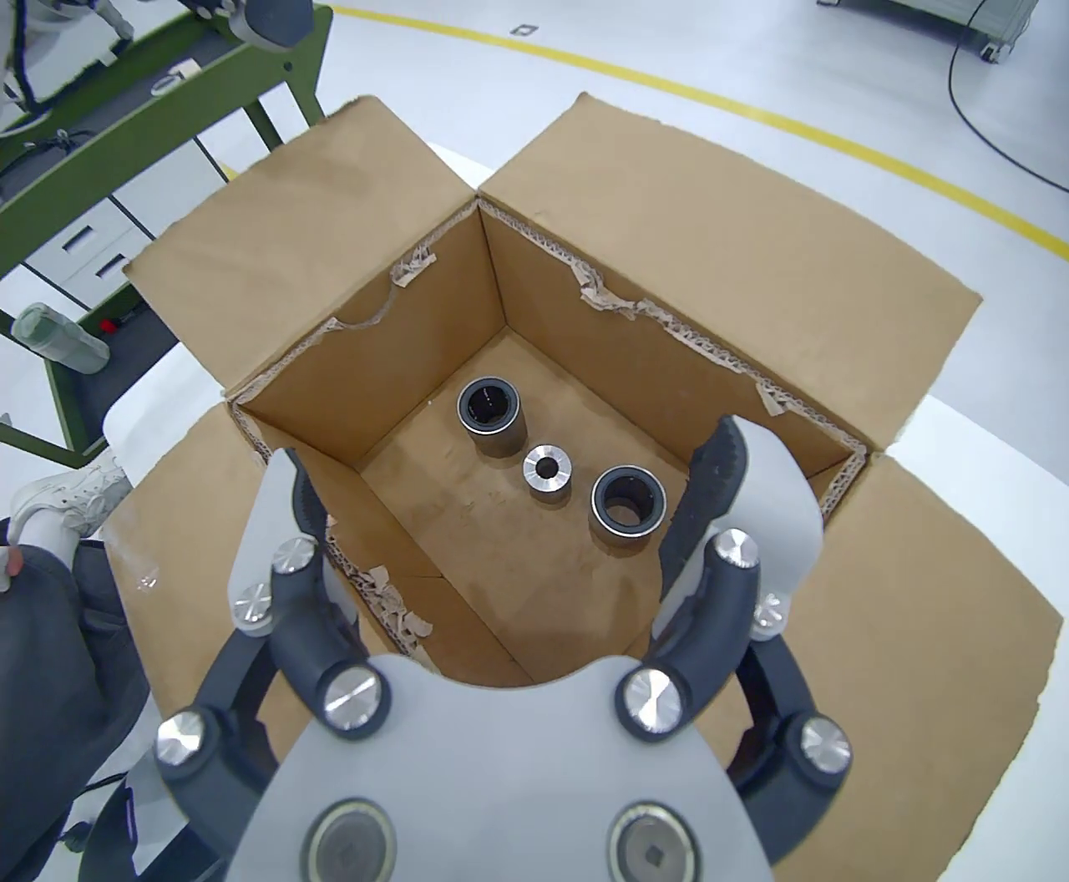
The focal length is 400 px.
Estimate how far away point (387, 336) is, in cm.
31.2
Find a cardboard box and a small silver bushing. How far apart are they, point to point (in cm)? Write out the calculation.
Cardboard box: at (651, 286), depth ≈ 23.3 cm
Small silver bushing: at (488, 405), depth ≈ 34.2 cm
Offset across the image ≈ 12.4 cm
Depth offset = 34.2 − 23.3 = 10.9 cm
Straight-line distance = √(offset across the image² + depth offset²) = √(12.4² + 10.9²) = 16.5 cm
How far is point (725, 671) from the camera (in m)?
0.06
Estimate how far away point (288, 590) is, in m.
0.07
